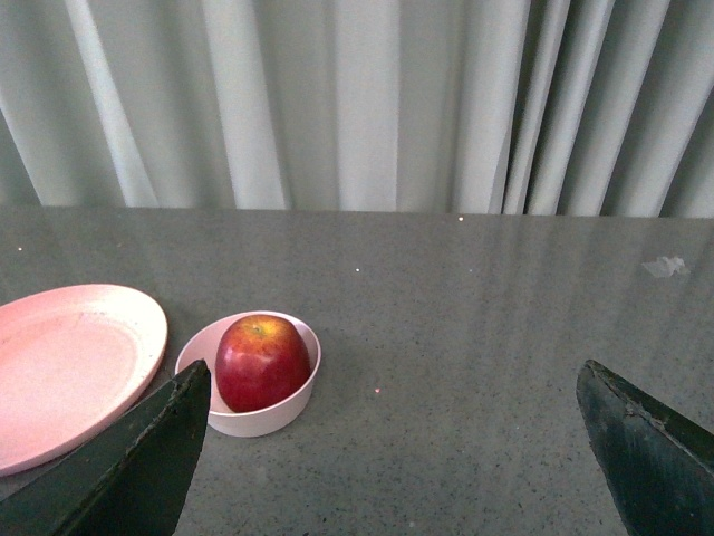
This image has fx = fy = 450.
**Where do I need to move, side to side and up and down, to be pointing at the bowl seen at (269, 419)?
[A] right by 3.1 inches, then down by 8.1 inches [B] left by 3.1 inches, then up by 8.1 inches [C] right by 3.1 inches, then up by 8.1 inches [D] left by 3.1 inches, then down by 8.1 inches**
D

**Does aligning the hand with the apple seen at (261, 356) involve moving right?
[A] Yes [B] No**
B

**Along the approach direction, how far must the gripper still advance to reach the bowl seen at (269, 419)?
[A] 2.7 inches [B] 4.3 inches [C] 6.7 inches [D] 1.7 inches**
C

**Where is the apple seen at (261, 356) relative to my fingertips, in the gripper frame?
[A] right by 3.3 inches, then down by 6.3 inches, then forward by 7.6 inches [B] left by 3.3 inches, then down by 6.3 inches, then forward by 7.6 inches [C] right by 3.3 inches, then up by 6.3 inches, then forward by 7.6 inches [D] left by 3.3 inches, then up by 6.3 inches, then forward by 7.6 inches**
B

